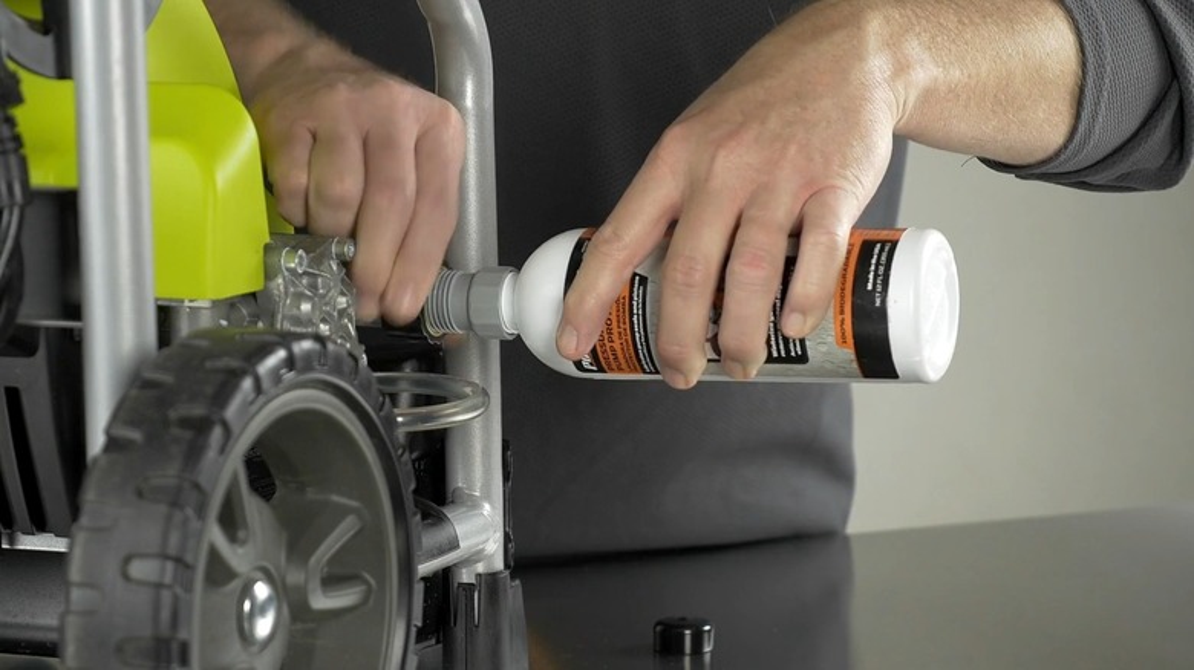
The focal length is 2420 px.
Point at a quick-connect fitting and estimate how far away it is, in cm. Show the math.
Position in the image: (472, 303)
Edge pixels: (423, 309), (513, 300)
Apparent span = √((513 − 423)² + (309 − 300)²) = 90 px
Physical span ≈ 3.9 cm
Depth = focal length × physical span / apparent span = 2420 × 3.9 / 90 = 104.9 cm
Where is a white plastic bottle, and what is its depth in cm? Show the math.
Position in the image: (842, 348)
Edge pixels: (424, 311), (957, 315)
Apparent span = √((957 − 424)² + (315 − 311)²) = 533 px
Physical span ≈ 21.6 cm
Depth = focal length × physical span / apparent span = 2420 × 21.6 / 533 = 98.1 cm
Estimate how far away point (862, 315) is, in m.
0.97
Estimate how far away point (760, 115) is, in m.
1.04
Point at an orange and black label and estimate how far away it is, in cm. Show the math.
Position in the image: (867, 302)
Edge pixels: (865, 377), (868, 230)
Apparent span = √((868 − 865)² + (377 − 230)²) = 147 px
Physical span ≈ 5.9 cm
Depth = focal length × physical span / apparent span = 2420 × 5.9 / 147 = 97.1 cm
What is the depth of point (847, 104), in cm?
105.1
